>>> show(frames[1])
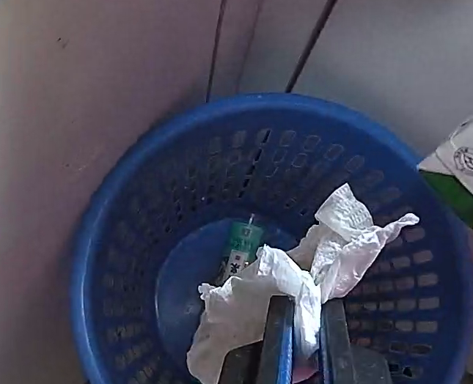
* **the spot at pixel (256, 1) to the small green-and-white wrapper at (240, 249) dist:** 9.8 inches.
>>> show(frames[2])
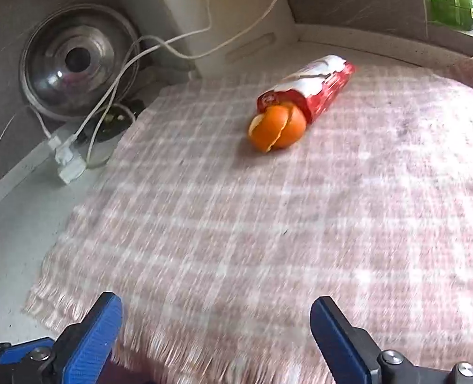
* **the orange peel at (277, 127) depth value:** 12.1 inches.
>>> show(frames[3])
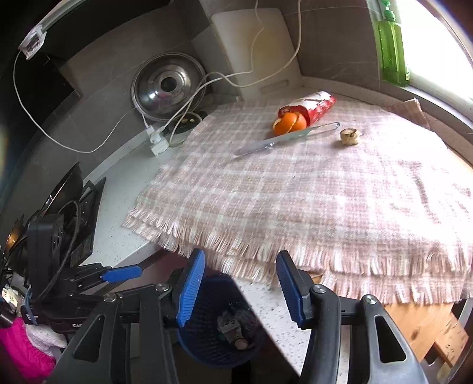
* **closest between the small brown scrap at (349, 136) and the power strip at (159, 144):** The small brown scrap.
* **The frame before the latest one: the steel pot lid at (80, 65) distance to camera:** 21.7 inches.
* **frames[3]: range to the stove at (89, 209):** 17.0 inches.
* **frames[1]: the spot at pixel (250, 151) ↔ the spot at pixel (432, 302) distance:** 6.9 inches.
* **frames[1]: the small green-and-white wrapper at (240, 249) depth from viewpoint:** 17.8 inches.
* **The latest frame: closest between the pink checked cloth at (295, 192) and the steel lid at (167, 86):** The pink checked cloth.
